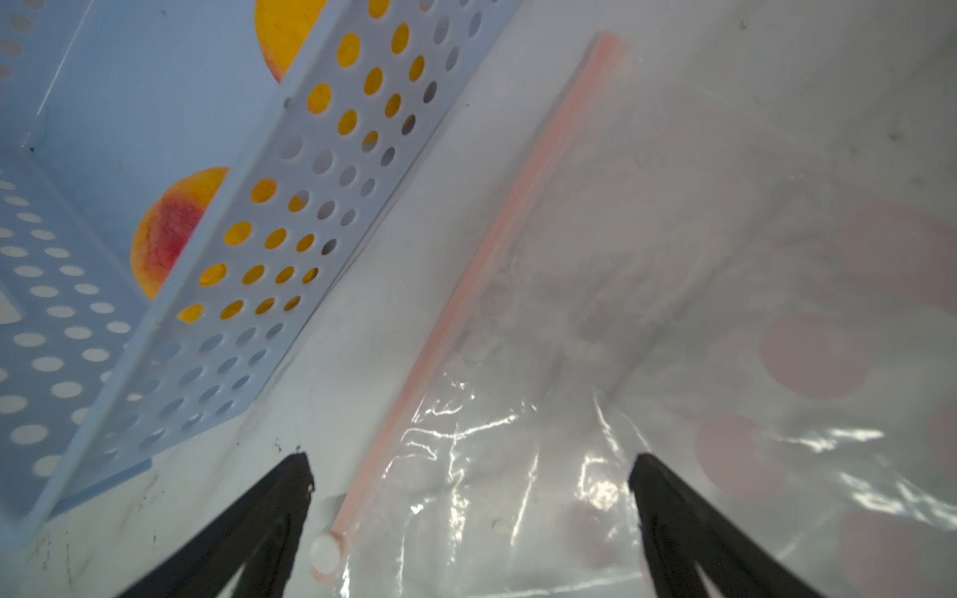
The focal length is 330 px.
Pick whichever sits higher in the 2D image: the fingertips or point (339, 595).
The fingertips.

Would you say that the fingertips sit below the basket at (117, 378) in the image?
Yes.

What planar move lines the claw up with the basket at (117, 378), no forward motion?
Left 9.7 cm / up 2.5 cm.

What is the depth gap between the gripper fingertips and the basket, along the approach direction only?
Approx. 0.8 cm.

